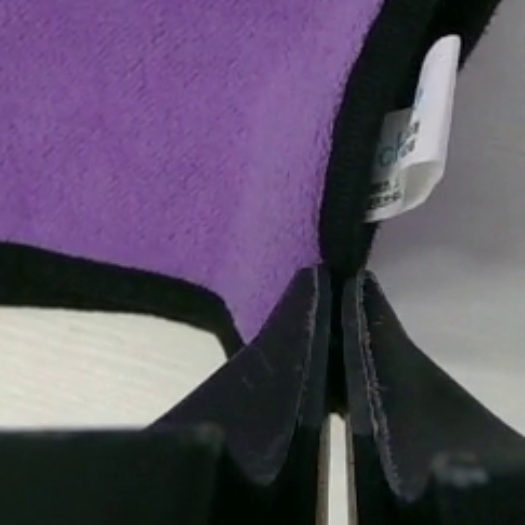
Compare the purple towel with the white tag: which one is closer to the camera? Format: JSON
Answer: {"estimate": "white tag"}
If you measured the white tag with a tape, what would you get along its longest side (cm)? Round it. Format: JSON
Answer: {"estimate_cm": 3}
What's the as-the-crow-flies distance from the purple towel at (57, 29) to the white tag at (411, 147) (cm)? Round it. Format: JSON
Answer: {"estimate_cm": 11}
